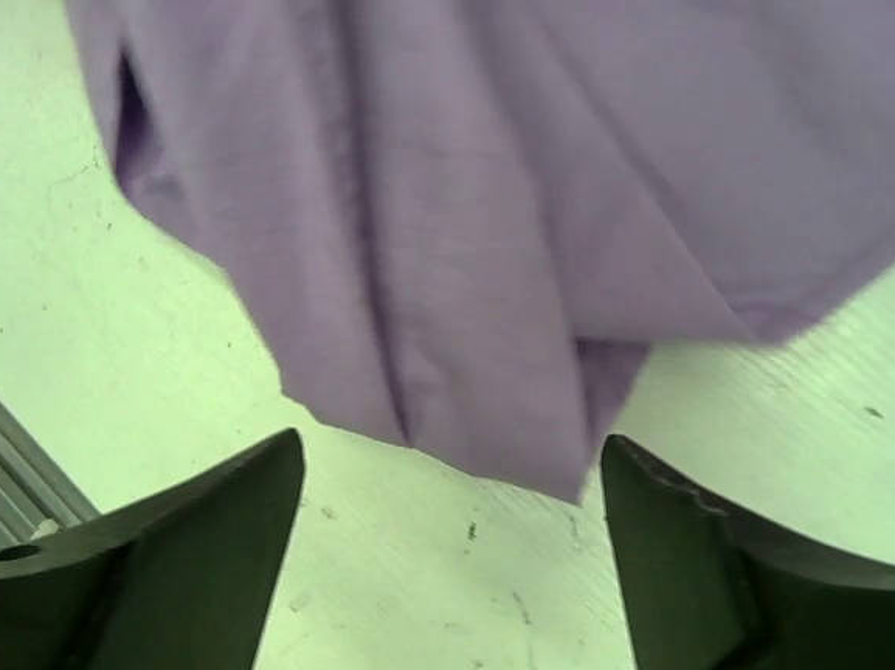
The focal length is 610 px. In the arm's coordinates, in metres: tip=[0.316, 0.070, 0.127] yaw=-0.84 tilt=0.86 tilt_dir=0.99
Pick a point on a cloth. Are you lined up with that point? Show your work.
Cloth: at (461, 202)
Spot straight below the gripper: (537, 403)
Gap right in the picture: about -0.020 m
Gap up in the picture: about 0.075 m
Picture right, in the arm's axes = (cos(yaw), sin(yaw)) = (cos(-0.84), sin(-0.84)) = (0.667, -0.745)
Picture up, in the arm's axes = (-sin(yaw), cos(yaw)) = (0.745, 0.667)
Move = gap right * picture right + gap up * picture up = -0.020 * (0.667, -0.745) + 0.075 * (0.745, 0.667) = (0.043, 0.065) m
Goal = tip + move = (0.316, 0.070) + (0.043, 0.065) = (0.359, 0.135) m
Length of the move = sqrt(0.043^2 + 0.065^2) = 0.078 m
Lined up (within 0.02 m)? 0.078 >= 0.02, so no
